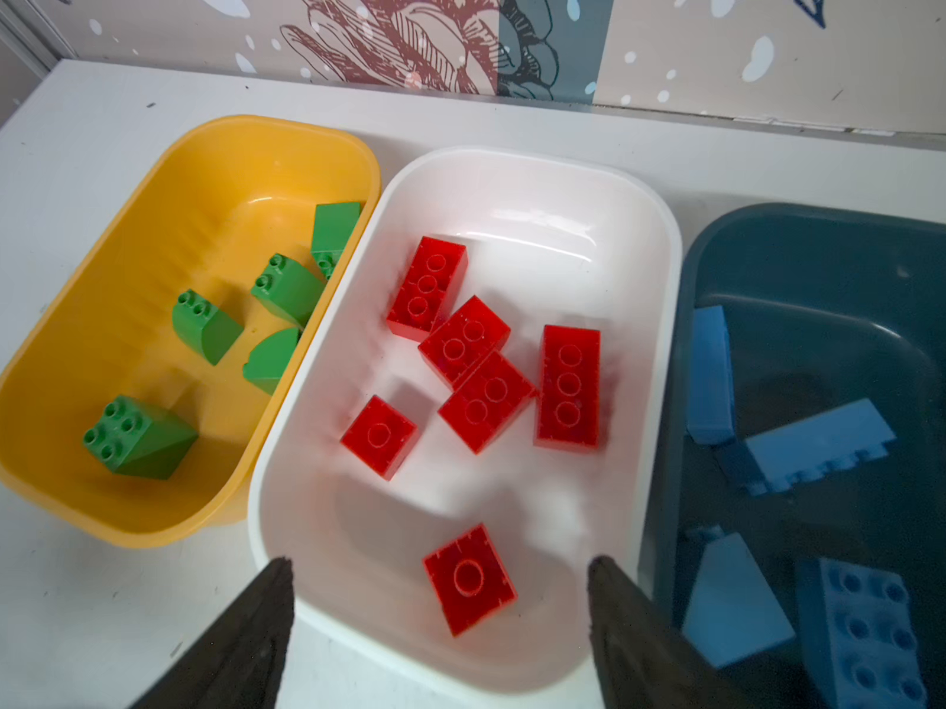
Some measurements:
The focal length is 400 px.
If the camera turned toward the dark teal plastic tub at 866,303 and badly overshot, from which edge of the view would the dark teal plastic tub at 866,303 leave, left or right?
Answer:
left
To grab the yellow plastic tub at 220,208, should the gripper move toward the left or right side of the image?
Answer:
left
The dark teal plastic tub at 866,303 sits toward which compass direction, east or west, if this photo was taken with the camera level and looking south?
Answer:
west
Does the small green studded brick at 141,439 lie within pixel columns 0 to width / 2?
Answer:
yes
